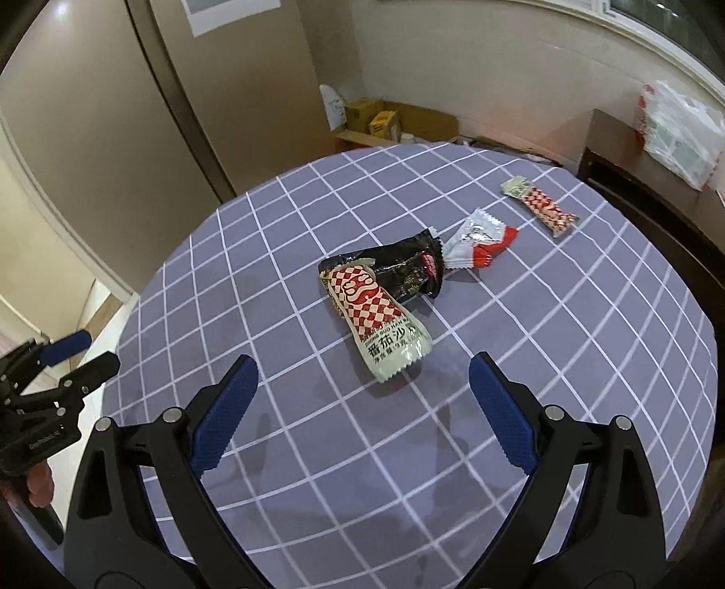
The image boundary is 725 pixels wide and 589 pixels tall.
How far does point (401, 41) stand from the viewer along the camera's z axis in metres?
0.796

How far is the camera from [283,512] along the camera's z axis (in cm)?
10.6

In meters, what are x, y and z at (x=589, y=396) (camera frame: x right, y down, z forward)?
(0.132, 0.069, 0.112)

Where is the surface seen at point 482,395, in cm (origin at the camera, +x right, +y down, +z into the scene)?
(4.6, 4.5, 9.4)

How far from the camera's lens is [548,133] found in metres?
0.704

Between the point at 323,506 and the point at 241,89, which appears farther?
the point at 241,89

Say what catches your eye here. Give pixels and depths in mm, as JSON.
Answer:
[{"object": "checked tablecloth", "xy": [281, 254], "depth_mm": 211}, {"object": "crumpled black wrapper", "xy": [408, 267], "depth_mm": 163}]

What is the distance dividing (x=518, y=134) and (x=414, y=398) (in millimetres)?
1032

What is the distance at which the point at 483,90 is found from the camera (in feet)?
2.509

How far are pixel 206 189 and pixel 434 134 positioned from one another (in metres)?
0.912

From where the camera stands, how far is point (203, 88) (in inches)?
20.52

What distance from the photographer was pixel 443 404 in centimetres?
13.2

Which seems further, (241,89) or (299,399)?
(241,89)

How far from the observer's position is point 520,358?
13.7 cm

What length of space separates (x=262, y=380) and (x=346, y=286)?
78mm

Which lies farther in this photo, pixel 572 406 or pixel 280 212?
pixel 280 212

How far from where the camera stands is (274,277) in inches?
7.82

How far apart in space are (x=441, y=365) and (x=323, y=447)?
0.078 metres
